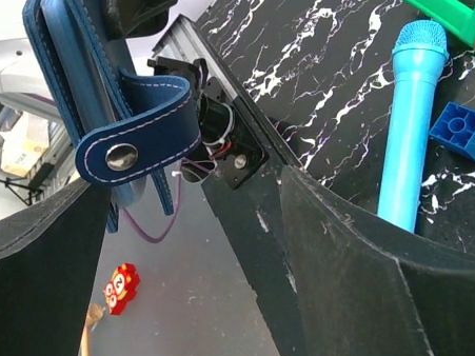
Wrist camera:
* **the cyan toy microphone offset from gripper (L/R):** 20.6 centimetres to the right
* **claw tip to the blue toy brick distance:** 28.7 centimetres
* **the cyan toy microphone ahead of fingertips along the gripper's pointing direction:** 21.3 centimetres
